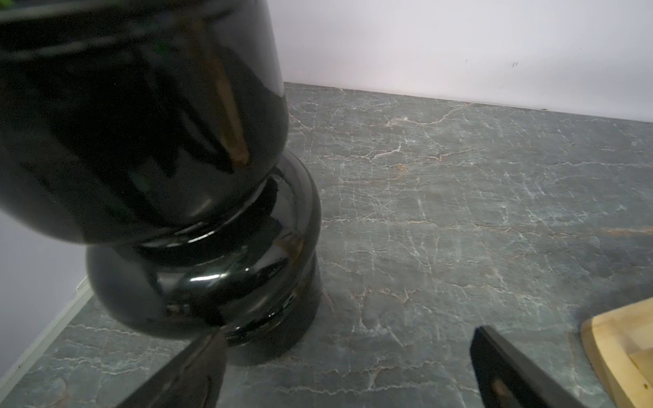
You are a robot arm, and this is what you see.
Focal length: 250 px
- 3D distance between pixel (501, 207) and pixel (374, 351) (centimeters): 17.6
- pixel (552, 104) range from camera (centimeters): 35.8
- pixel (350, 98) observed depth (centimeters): 37.9
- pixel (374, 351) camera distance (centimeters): 17.1
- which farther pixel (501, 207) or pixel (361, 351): pixel (501, 207)
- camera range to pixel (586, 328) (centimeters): 16.2
